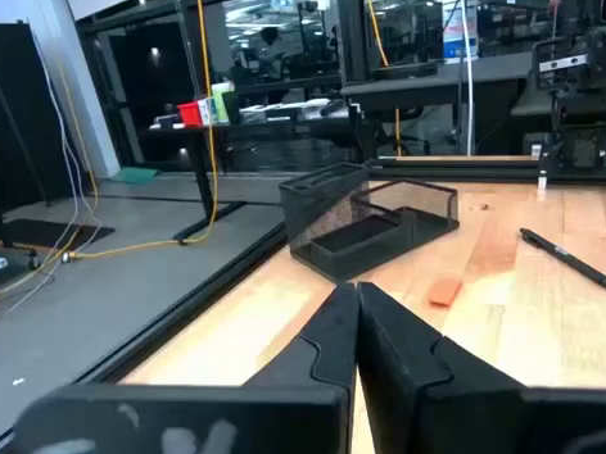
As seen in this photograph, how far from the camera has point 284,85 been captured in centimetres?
354.9

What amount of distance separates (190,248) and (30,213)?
228.0 centimetres

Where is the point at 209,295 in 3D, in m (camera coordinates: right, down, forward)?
(-0.103, 0.076, 0.462)

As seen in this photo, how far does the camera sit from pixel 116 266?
8.733ft

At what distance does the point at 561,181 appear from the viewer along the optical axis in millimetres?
632

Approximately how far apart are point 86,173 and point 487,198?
4630 millimetres

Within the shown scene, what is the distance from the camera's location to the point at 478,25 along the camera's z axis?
1.243 meters

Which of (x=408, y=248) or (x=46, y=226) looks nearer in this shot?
(x=408, y=248)

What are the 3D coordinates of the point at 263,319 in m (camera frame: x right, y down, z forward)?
(-0.039, 0.094, 0.421)

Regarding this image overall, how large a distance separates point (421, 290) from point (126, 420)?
416 millimetres

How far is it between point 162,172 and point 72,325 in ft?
9.398

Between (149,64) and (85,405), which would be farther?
(149,64)

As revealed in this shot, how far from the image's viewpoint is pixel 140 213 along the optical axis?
3.579 metres

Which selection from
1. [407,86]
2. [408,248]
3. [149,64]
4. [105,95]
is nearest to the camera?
[408,248]

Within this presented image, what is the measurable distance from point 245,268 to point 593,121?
538 millimetres

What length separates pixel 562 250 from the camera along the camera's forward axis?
0.439m

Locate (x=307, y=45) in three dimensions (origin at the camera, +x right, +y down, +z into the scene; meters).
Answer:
(0.040, -1.551, 3.551)

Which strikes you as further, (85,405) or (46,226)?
(46,226)

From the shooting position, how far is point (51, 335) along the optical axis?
6.621ft

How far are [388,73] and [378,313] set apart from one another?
1.160m

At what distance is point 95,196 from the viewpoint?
168.45 inches

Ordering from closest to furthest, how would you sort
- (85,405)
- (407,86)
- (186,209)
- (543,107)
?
(85,405) → (543,107) → (407,86) → (186,209)

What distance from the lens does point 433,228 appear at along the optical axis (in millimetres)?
541
